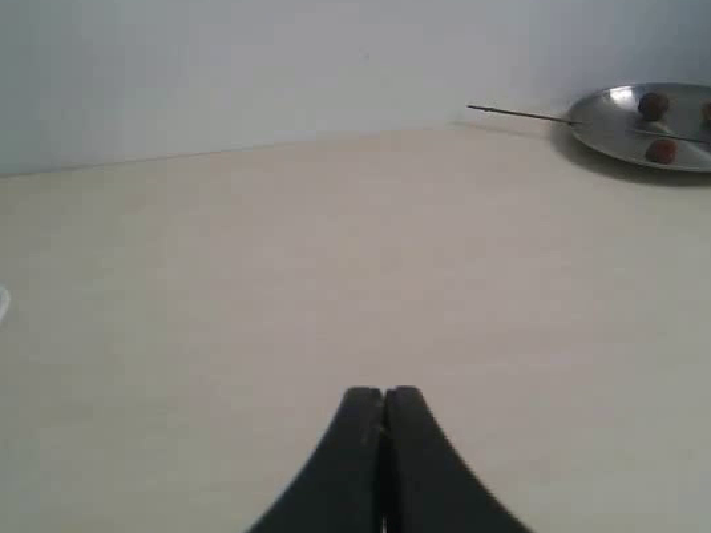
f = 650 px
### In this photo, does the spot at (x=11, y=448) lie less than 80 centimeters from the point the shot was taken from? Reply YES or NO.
YES

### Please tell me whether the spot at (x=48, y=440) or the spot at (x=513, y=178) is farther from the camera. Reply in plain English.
In this photo, of the spot at (x=48, y=440) and the spot at (x=513, y=178), the more distant one is the spot at (x=513, y=178).

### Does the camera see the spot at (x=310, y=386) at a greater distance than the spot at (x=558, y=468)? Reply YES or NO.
YES

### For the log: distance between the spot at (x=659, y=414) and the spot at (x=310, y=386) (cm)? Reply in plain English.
Between the spot at (x=659, y=414) and the spot at (x=310, y=386), the distance is 19.3 centimeters.

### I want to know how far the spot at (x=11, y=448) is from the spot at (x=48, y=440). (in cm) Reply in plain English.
From the spot at (x=11, y=448) to the spot at (x=48, y=440) it is 1.9 centimeters.

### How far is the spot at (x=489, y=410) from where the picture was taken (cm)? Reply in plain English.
The spot at (x=489, y=410) has a depth from the camera of 36.0 centimeters.

